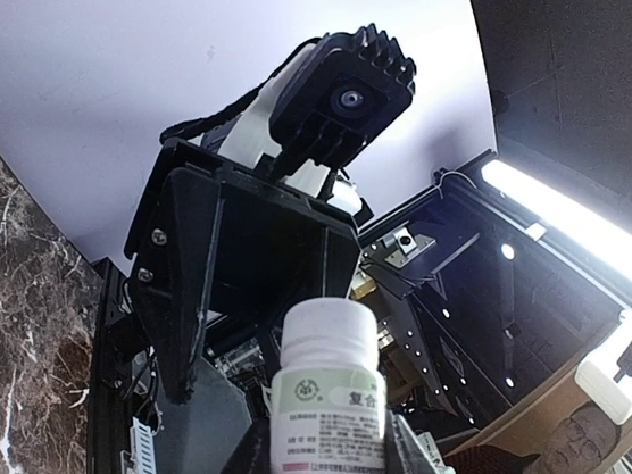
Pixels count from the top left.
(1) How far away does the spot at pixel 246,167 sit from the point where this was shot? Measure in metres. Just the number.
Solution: 0.17
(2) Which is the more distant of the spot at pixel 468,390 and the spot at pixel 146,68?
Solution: spot at pixel 468,390
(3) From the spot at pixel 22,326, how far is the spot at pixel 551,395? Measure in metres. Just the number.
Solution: 2.70
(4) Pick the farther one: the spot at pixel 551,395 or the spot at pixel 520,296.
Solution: spot at pixel 520,296
